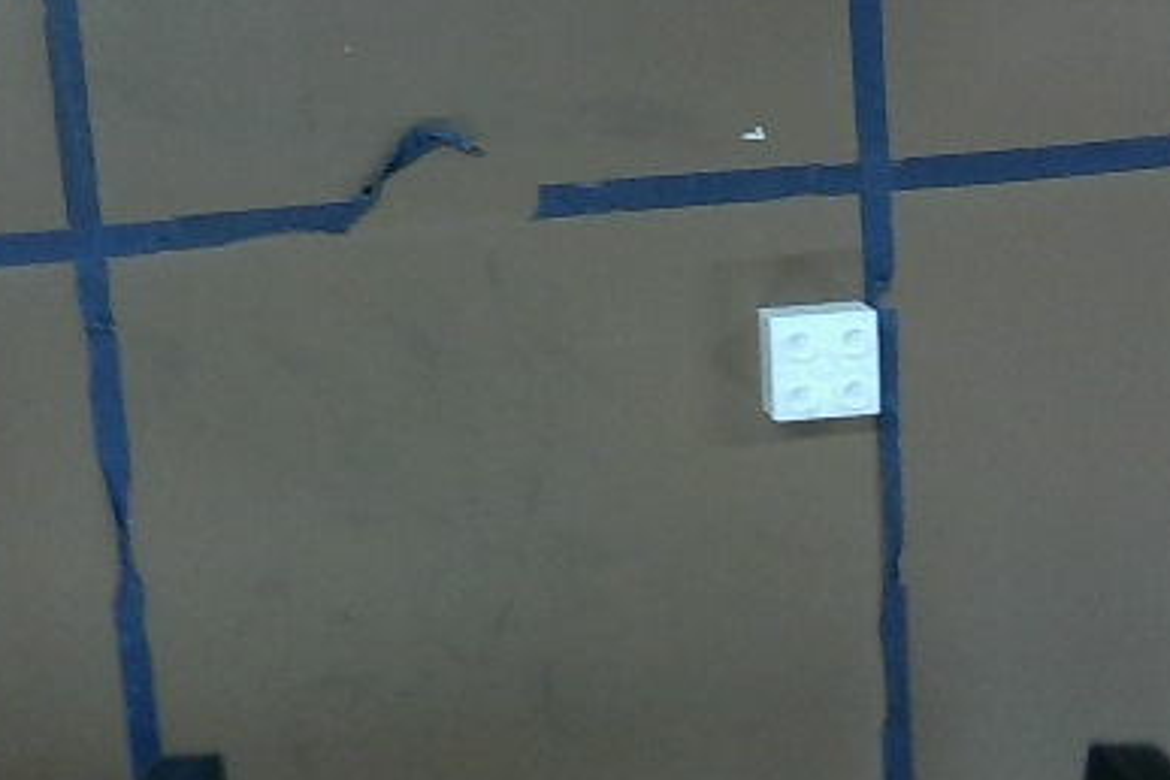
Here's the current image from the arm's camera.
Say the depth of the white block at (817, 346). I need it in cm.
41.6 cm
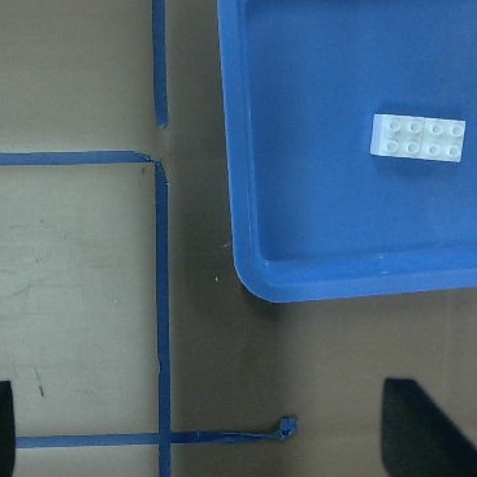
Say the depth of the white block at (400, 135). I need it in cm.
46.5 cm
